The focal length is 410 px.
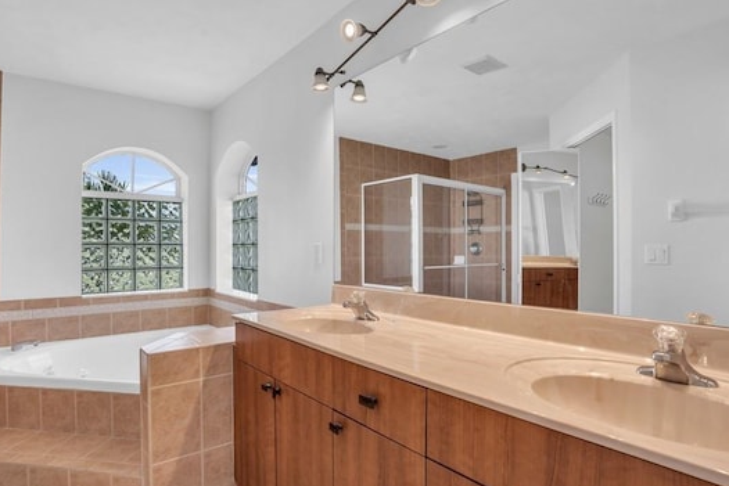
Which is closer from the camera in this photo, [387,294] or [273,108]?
[387,294]

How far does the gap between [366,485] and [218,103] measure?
340cm

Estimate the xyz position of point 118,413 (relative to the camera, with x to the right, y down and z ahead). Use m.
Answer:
(-1.32, 0.92, 2.10)

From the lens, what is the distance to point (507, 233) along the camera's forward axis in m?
1.50

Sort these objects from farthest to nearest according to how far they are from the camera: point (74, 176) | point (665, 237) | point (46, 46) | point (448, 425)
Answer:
1. point (74, 176)
2. point (46, 46)
3. point (665, 237)
4. point (448, 425)

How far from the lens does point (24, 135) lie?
2.90 metres

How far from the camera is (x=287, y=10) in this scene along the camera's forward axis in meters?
2.21

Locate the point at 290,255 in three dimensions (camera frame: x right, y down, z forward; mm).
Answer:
(-489, 83, 2638)

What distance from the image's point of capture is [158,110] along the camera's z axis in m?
3.51

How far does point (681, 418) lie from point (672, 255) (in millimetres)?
412

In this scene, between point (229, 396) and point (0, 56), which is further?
point (0, 56)

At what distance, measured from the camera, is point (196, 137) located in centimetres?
372

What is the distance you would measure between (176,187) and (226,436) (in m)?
2.71

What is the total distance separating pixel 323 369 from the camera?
125 centimetres

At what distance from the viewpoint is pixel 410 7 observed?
1.84 m

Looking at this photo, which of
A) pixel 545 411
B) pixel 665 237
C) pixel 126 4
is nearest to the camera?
pixel 545 411

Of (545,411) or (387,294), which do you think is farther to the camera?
(387,294)

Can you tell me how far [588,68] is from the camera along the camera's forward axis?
1272mm

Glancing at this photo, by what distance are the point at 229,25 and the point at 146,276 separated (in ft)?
7.60

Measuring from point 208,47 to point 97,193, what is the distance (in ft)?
5.47

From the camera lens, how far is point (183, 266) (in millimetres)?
3733

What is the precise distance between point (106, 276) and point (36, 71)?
163 centimetres

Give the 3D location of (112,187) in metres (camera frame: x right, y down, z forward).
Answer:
(-2.20, -0.48, 3.44)
